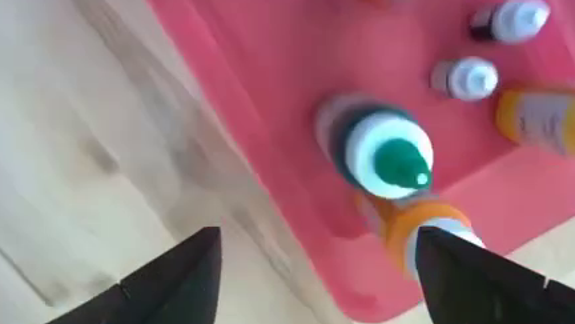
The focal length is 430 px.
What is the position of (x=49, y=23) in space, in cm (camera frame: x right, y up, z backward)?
(-12.0, 7.0, -22.0)

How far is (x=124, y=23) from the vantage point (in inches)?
8.76

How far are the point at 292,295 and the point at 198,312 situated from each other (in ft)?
0.595

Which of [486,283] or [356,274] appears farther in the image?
[356,274]

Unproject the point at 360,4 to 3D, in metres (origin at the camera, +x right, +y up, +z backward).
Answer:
(0.038, 0.081, -0.228)

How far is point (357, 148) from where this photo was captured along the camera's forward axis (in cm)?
14.5

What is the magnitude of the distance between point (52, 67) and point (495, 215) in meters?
0.261

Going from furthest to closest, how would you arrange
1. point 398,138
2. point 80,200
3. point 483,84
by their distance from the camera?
point 80,200 > point 483,84 > point 398,138

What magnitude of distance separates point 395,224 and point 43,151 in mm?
188

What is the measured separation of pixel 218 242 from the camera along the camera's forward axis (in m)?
0.103

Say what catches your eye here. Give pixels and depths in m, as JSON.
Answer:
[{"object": "green-tipped bottle", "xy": [386, 155], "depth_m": 0.140}, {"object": "tray", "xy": [265, 72], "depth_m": 0.232}]

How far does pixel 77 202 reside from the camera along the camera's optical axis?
0.240m

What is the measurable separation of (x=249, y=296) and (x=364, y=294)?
0.262ft

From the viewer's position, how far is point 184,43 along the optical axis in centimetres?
22.6

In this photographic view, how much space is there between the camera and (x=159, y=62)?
22.7cm

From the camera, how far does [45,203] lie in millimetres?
239

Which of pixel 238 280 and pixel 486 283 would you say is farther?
pixel 238 280

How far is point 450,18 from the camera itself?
9.11 inches
